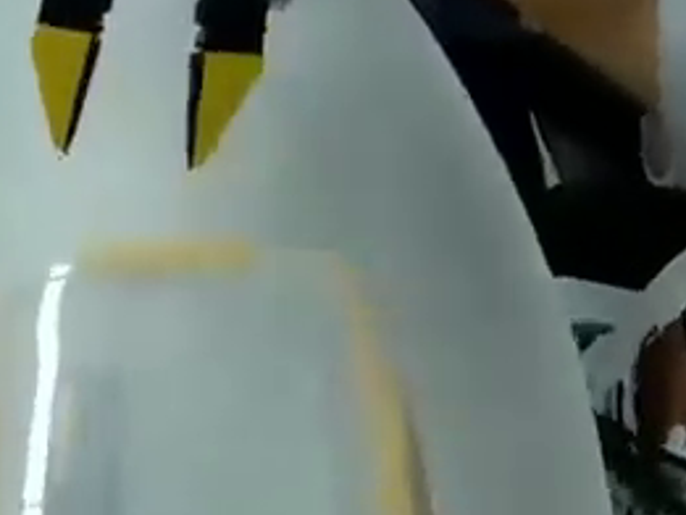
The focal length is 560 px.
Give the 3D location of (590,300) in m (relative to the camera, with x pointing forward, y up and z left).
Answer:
(0.542, -0.029, -0.261)

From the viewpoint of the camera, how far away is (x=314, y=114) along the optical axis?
1.152 feet

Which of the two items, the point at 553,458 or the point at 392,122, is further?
the point at 392,122

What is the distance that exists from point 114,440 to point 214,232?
118 millimetres

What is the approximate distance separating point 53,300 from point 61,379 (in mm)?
44

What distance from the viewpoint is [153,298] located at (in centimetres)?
25.1

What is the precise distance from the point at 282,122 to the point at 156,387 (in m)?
0.189

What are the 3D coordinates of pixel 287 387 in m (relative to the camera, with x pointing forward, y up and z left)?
(0.235, -0.056, 0.024)

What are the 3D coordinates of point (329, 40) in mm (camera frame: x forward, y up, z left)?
(413, 170, 1)

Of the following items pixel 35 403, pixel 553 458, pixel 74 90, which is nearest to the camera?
pixel 74 90

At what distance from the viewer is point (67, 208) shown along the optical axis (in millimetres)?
277

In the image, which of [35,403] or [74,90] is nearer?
[74,90]

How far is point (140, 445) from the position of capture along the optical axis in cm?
20.7

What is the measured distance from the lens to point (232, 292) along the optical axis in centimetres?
25.9

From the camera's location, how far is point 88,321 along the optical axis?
0.781 ft

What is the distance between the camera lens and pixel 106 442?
0.205 meters

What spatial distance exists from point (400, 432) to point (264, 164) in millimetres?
168

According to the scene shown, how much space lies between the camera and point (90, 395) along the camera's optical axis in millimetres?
216

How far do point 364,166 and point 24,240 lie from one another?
0.195 m

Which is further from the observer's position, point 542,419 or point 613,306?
point 613,306

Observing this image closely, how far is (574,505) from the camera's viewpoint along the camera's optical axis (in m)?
0.227

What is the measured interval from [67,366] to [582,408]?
0.824ft

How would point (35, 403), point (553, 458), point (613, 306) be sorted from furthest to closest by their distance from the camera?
1. point (613, 306)
2. point (553, 458)
3. point (35, 403)
